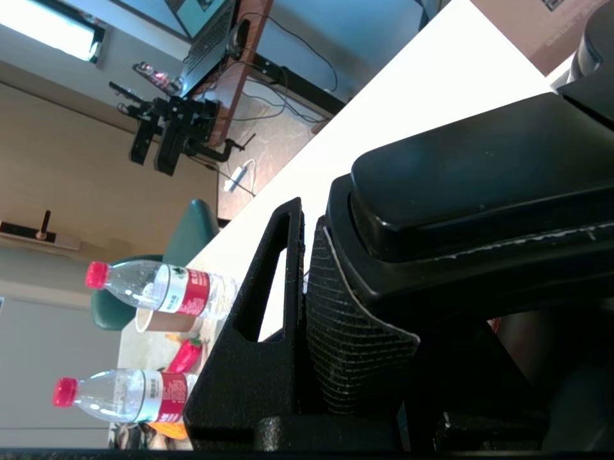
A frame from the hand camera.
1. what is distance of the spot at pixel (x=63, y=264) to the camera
Roughly 224 cm
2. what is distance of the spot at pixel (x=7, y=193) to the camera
Roughly 215 cm
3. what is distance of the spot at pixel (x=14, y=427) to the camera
Roughly 163 cm
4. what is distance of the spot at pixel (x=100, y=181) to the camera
Roughly 251 cm
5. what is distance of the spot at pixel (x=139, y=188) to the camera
Roughly 265 cm
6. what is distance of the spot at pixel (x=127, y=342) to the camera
Roughly 101 cm
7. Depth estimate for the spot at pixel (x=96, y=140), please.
Roughly 263 cm
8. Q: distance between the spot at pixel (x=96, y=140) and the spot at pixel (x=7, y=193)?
Roughly 65 cm
